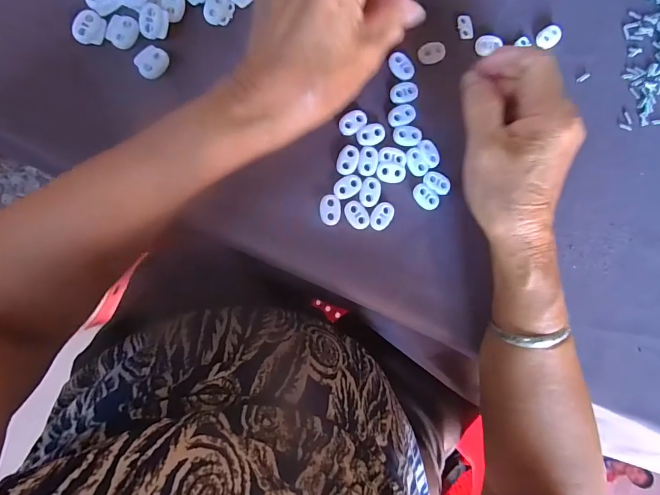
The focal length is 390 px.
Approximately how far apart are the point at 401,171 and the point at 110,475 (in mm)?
256

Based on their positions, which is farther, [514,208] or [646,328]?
[646,328]

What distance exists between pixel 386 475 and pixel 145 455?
16.8 cm

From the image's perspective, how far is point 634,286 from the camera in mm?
347

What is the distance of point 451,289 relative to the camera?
30.7 cm

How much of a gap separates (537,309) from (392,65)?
0.680 feet

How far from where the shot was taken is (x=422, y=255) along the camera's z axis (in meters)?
0.307

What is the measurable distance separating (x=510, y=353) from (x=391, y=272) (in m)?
0.102

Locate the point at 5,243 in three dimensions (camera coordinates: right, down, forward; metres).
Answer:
(-0.177, -0.002, 0.213)

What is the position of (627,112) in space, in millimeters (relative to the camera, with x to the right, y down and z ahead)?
(263, -120, 346)

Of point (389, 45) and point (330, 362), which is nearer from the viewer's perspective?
point (389, 45)

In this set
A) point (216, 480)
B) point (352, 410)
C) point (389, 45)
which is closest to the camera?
point (216, 480)

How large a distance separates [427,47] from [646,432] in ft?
1.286

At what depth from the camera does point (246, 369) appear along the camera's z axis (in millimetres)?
285

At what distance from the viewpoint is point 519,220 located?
24.7 centimetres

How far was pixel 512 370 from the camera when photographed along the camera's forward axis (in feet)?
0.922

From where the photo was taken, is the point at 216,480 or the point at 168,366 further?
the point at 168,366

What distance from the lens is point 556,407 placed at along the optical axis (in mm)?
277

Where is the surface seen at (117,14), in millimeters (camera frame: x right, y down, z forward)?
(-148, -162, 269)

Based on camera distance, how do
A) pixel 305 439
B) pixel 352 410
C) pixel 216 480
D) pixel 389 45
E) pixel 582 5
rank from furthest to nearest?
pixel 582 5 → pixel 352 410 → pixel 305 439 → pixel 389 45 → pixel 216 480

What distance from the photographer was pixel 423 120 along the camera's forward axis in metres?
0.310

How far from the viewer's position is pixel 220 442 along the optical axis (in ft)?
0.702

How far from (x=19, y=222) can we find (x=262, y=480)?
0.193 m
